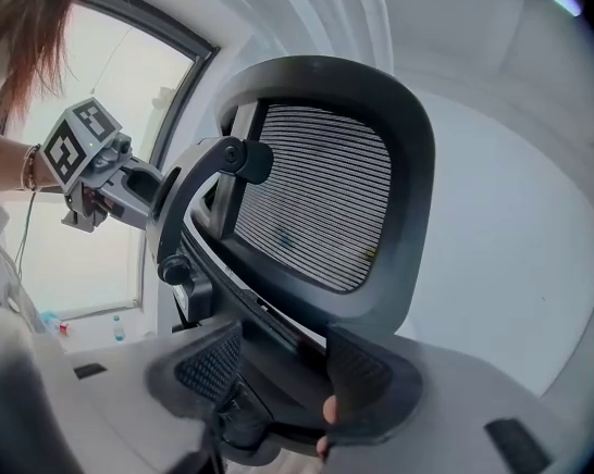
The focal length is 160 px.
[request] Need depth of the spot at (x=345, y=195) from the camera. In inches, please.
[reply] 4.2 inches
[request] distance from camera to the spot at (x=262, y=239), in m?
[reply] 0.116 metres
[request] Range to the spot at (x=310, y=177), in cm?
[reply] 11.0 centimetres
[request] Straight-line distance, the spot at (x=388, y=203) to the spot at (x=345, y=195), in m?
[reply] 0.029 metres
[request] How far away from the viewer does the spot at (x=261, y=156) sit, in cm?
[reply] 11.4 centimetres
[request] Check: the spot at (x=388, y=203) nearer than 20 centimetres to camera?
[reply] yes
